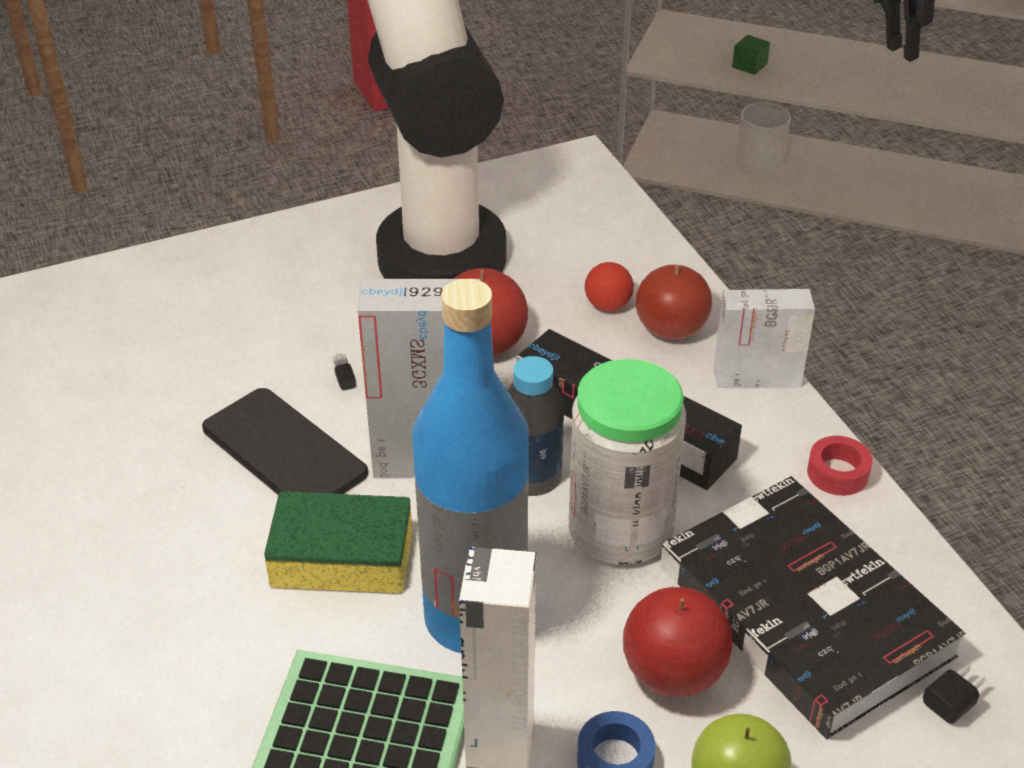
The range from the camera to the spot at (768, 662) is 40.3 in.
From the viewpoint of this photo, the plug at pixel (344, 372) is 49.4 in away.
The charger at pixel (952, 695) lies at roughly 39.4 in from the camera.
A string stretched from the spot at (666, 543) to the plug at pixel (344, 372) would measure 13.1 in.
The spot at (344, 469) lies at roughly 46.3 in from the camera.
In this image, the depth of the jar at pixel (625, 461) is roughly 40.5 in.
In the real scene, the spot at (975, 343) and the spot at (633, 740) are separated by 63.4 in, point to point.
